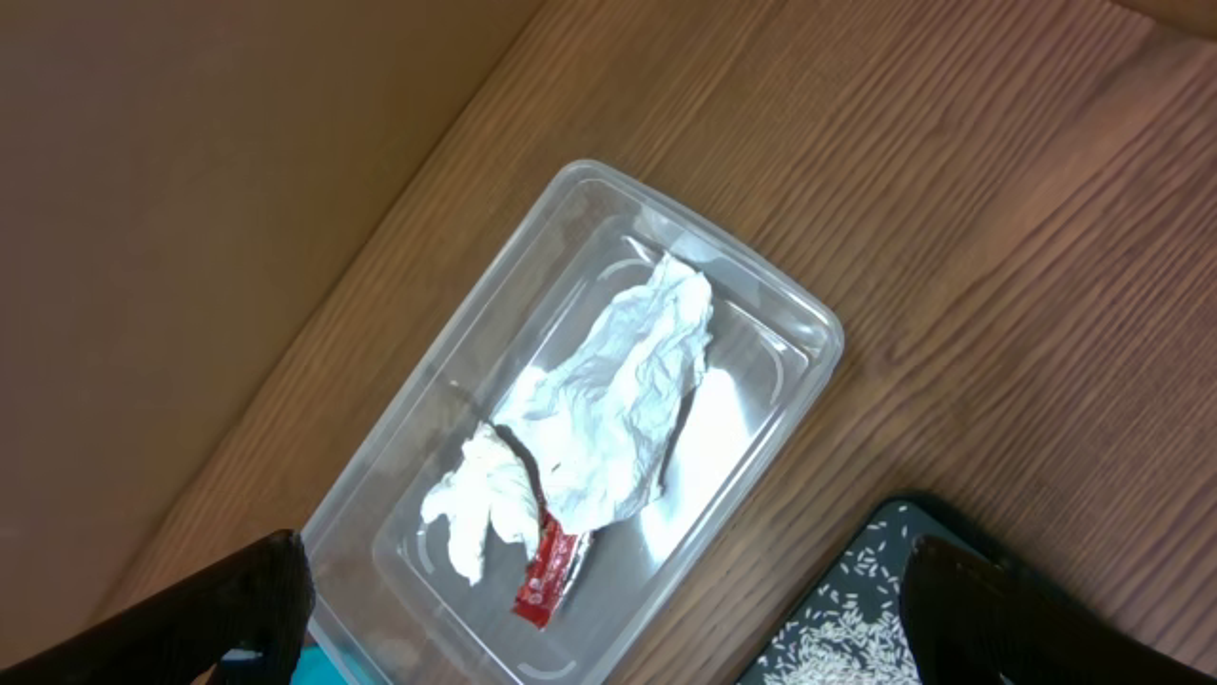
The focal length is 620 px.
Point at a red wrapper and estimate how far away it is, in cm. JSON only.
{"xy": [552, 573], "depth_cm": 38.6}
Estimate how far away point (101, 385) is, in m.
0.417
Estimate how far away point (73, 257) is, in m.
0.355
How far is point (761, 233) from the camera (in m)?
0.418
